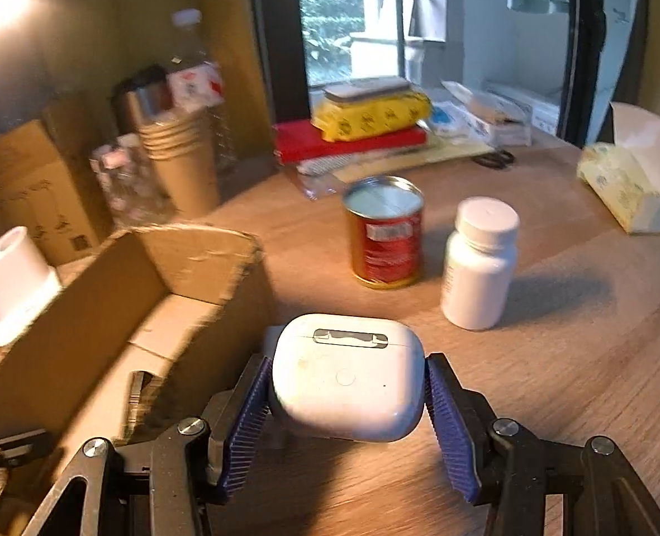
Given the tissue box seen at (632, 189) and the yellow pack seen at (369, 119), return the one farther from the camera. The yellow pack
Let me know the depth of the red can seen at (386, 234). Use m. Approx. 0.216 meters
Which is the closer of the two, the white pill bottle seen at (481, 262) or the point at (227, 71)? The white pill bottle seen at (481, 262)
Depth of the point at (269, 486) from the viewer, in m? Approx. 0.147 meters
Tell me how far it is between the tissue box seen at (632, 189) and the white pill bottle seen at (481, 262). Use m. Approx. 0.239 meters
